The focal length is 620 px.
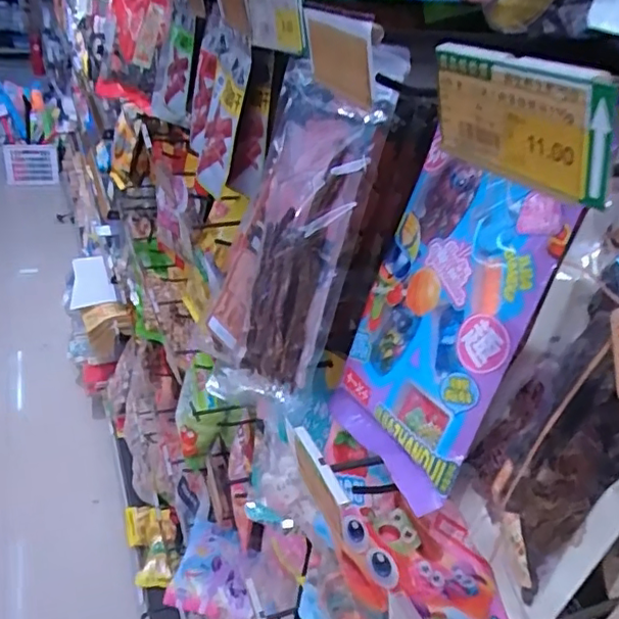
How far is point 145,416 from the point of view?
170.2 centimetres

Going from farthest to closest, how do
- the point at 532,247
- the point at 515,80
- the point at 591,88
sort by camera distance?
the point at 532,247 > the point at 515,80 > the point at 591,88

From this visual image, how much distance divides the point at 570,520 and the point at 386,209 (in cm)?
28.8

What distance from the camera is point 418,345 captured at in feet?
1.45

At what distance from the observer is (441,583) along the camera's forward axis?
469mm

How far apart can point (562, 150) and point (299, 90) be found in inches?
12.31

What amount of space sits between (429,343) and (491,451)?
82mm

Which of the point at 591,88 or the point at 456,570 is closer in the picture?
the point at 591,88

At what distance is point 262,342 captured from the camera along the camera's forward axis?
49.0 cm

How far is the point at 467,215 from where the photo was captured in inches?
16.62

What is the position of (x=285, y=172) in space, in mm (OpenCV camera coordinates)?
(-19, -111, 501)

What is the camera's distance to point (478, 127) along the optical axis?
239 millimetres

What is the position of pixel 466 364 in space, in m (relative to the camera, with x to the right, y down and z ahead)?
(0.102, 0.036, 0.404)

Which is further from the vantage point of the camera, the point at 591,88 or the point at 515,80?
the point at 515,80

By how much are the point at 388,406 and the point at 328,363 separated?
0.14 metres

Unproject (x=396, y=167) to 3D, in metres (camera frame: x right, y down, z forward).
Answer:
(0.070, -0.115, 0.501)

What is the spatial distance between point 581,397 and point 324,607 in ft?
1.28

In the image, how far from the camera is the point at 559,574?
1.116 feet

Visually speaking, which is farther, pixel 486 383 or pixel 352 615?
pixel 352 615

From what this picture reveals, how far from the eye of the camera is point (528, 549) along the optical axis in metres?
0.35

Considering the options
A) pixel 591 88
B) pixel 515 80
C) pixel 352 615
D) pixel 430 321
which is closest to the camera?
pixel 591 88

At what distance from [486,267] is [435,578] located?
0.796ft

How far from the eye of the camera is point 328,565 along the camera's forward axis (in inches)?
22.86
